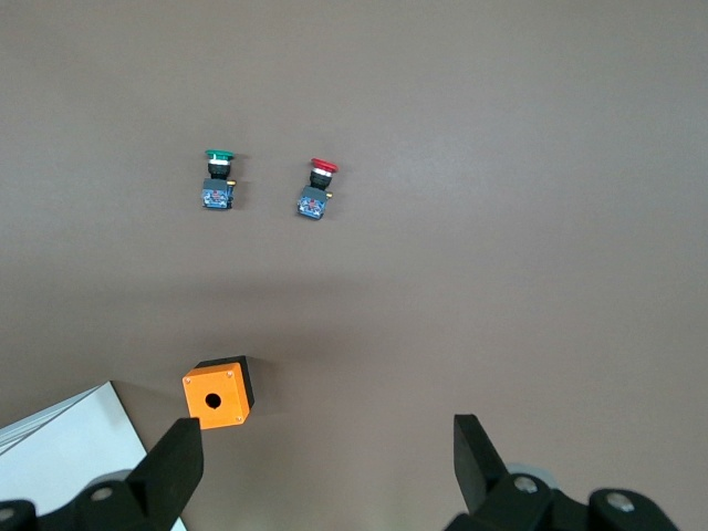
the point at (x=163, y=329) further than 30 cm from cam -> yes
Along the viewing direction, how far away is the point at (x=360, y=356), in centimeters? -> Around 63.8 cm.
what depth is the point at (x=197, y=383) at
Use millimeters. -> Looks like 580 mm.
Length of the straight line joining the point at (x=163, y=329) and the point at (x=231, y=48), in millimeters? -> Roughly 414 mm in a straight line.
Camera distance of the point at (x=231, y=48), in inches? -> Roughly 22.9 in from the viewpoint.
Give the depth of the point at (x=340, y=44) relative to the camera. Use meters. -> The depth is 0.577 m.
